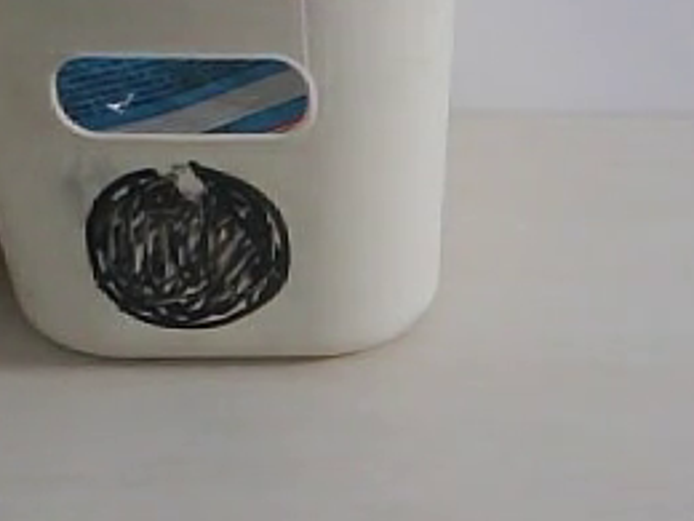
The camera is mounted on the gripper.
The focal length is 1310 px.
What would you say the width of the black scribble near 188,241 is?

2.7 in.

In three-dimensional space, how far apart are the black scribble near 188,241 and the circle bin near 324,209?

1.9 in.

